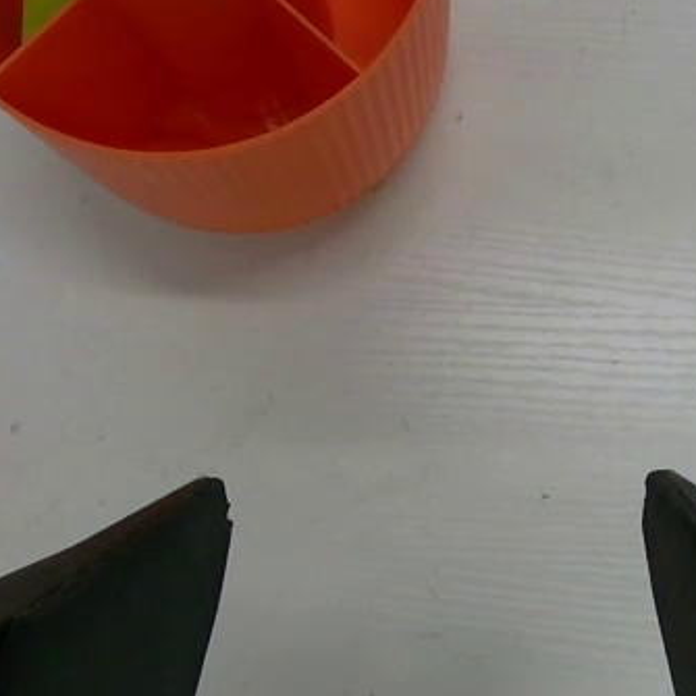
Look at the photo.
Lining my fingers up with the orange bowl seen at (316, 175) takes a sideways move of 39 millimetres left.
